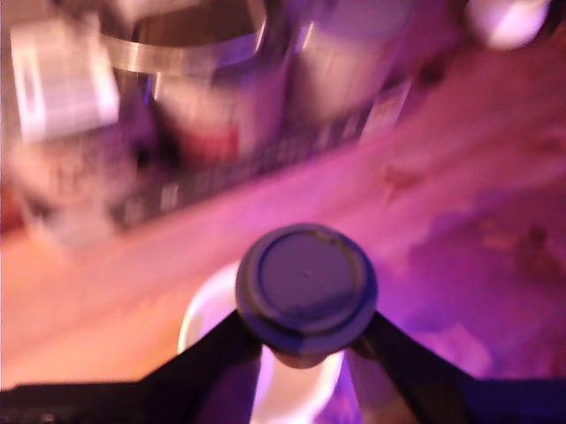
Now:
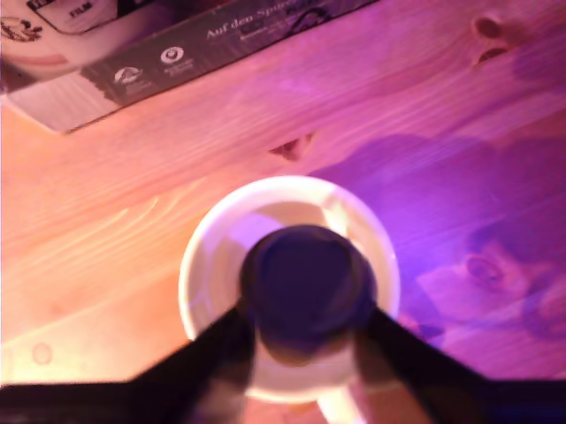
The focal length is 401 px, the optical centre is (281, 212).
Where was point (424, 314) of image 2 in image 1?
hidden
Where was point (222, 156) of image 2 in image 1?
[202, 265]
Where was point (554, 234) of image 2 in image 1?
[464, 319]
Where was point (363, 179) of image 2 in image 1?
hidden
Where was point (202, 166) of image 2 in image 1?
[185, 273]
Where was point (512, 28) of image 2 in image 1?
[410, 173]
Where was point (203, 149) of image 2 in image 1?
[187, 260]
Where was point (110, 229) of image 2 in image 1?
[103, 328]
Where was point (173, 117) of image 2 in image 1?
[164, 236]
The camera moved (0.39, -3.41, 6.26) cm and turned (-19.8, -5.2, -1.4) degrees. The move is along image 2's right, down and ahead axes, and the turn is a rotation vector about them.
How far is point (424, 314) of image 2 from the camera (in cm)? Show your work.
In image 1: hidden, so can't triangulate
Depth ≈ 23.3 cm
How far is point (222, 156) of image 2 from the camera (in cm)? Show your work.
In image 1: (202, 265)
Lens distortion: small
Corrected for the turn = (202, 265) rotated by (19.8, 5.2, 1.4) degrees = (239, 123)
Disparity in y = 123 − 156 = -33 px
Pixels from centre = 123 − 212 = -89 px
Depth = (focal length × move down − pixels from centre × move ahead) ÷ disparity = (401 × (-3.41) − (-89) × 6.26) ÷ (-33) = (-1367.41 − (-557.14)) ÷ (-33) = -810.27 ÷ (-33) = 24.6 cm
